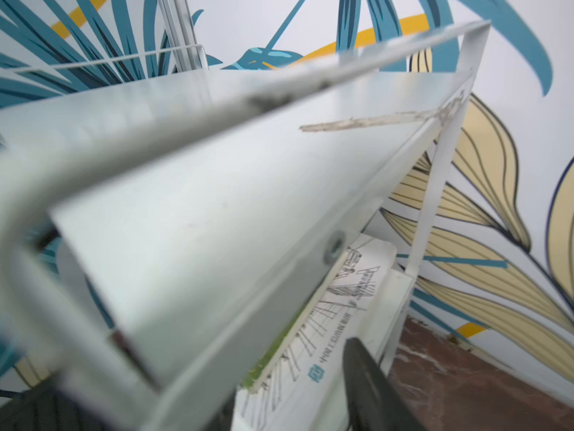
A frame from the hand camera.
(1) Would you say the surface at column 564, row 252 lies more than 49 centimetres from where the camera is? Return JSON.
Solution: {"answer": false}
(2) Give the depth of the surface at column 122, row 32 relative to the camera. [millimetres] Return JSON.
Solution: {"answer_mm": 374}
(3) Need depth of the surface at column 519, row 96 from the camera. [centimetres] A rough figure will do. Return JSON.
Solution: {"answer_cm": 22}
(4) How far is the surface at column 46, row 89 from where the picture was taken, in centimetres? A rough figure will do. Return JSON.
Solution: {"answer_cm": 33}
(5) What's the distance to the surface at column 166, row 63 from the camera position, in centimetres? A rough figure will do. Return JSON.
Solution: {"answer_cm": 43}
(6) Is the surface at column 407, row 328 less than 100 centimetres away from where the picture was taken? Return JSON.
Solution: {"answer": true}
